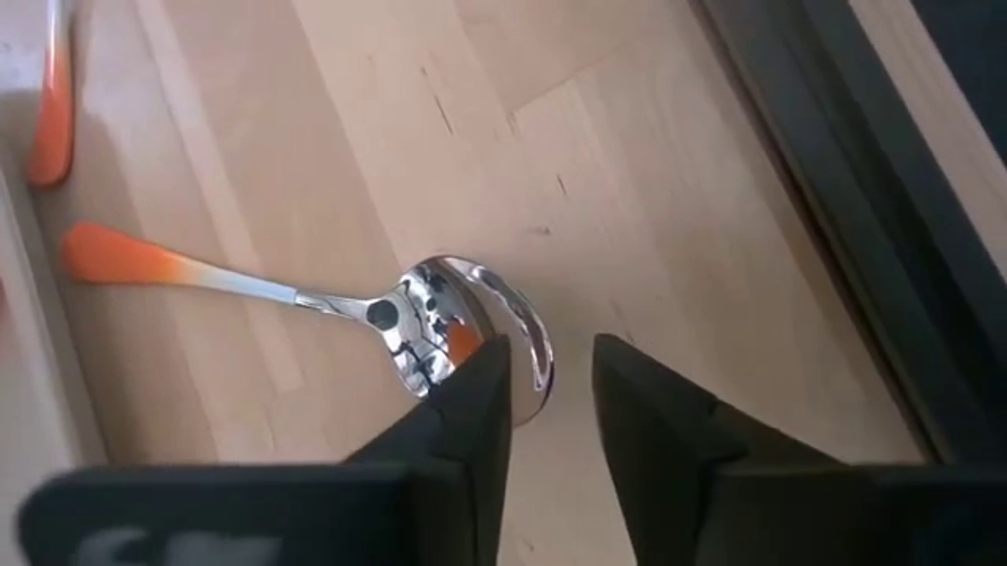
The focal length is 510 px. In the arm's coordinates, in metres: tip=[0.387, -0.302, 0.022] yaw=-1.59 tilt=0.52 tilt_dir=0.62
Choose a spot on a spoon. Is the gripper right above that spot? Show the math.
Spoon: pixel (442, 312)
Where the gripper would land: (576, 358)
Error right in the image ≈ -0.029 m
Error up in the image ≈ 0.011 m
Image right, in the arm's axes = (cos(yaw), sin(yaw)) = (cos(-1.59), sin(-1.59)) = (-0.019, -1.000)
Image up, in the arm's axes = (-sin(yaw), cos(yaw)) = (1.000, -0.019)
Move = error right × image right + error up × image up = -0.029 × (-0.019, -1.000) + 0.011 × (1.000, -0.019) = (0.012, 0.029) m
New position = tip + move = (0.387, -0.302) + (0.012, 0.029) = (0.399, -0.273) m
Length of the move = √(0.012² + 0.029²) = 0.031 m
Lined up (within 0.02 m)? 0.031 ≥ 0.02, so no
